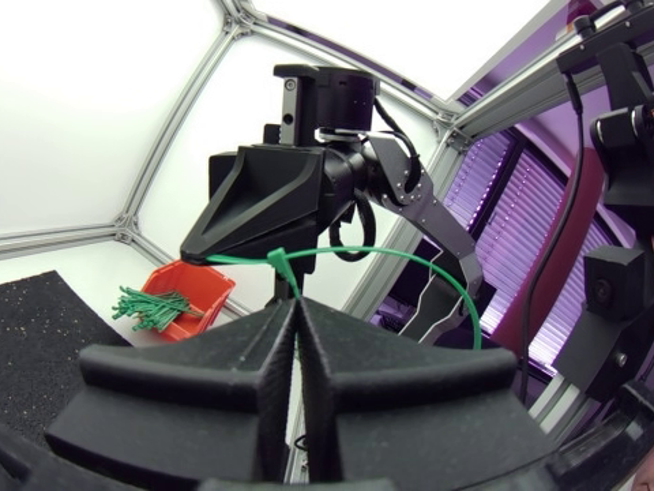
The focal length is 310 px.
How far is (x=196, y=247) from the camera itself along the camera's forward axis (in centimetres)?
10.9

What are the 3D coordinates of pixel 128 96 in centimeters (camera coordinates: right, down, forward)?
(-46.6, -35.1, 56.0)

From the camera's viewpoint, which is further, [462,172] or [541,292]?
[462,172]

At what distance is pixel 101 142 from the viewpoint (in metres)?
0.563

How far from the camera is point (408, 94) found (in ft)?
2.439

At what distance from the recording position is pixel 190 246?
0.358 feet

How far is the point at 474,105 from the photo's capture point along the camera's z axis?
584 millimetres

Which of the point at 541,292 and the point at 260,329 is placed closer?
the point at 260,329

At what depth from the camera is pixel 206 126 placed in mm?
792

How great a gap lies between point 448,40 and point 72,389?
859 millimetres

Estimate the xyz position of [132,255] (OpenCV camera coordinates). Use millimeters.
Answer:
(-556, 39, 765)

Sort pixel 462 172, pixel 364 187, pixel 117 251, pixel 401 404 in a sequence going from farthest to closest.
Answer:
pixel 462 172, pixel 117 251, pixel 364 187, pixel 401 404

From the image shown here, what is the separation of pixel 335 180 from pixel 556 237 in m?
0.186

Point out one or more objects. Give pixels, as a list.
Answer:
- tie (427, 259)

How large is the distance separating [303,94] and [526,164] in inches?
118.75

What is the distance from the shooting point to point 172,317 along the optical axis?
1.794ft

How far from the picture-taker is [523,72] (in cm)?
38.2

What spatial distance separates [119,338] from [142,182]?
0.520m
